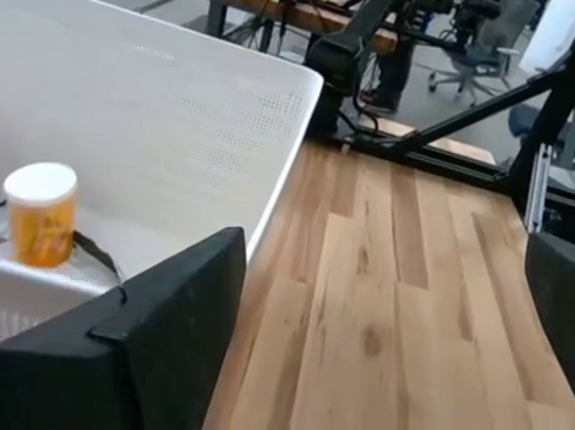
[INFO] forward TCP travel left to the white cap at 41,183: 0.219 meters.
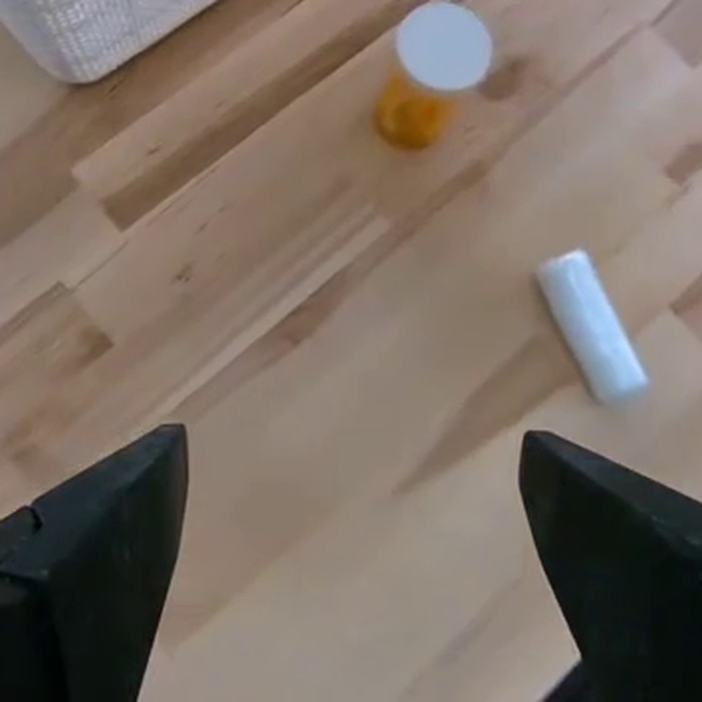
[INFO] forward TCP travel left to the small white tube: 0.219 meters.
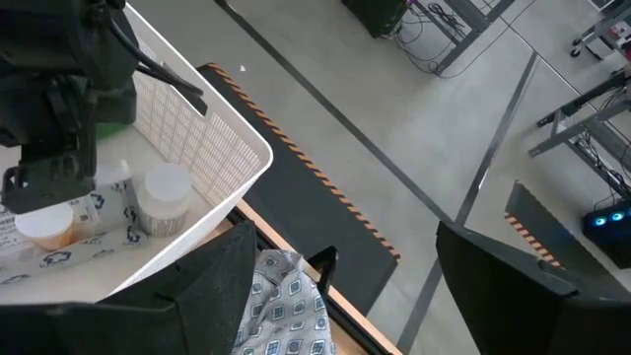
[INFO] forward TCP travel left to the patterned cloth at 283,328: 0.216 meters.
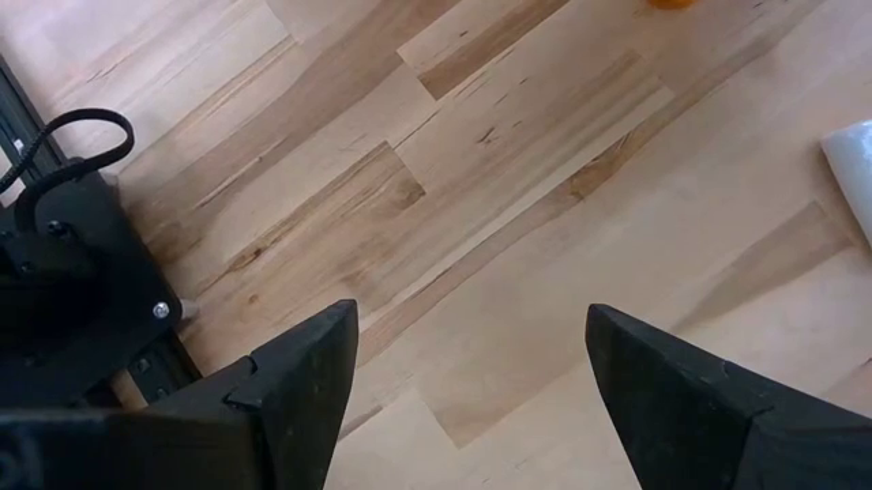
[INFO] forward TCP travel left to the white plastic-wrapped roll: 0.142 meters.
